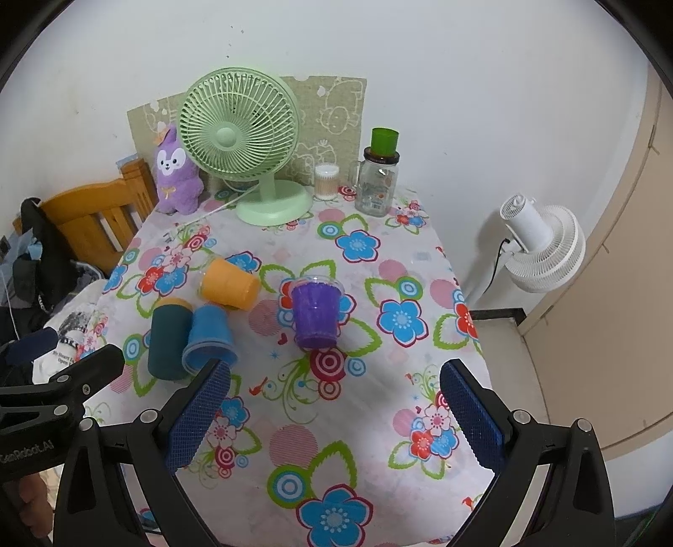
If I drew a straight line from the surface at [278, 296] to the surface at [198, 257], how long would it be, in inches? Estimated: 7.7 in.
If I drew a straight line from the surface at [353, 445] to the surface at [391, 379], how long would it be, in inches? Estimated: 4.0 in.
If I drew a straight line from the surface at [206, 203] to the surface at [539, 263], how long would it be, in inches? Estimated: 35.1 in.
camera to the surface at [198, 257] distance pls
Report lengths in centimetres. Close to 45.3 cm.
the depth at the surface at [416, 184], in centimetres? The camera is 64.6 cm from the surface at [416, 184].
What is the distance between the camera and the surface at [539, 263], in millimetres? About 539 mm.
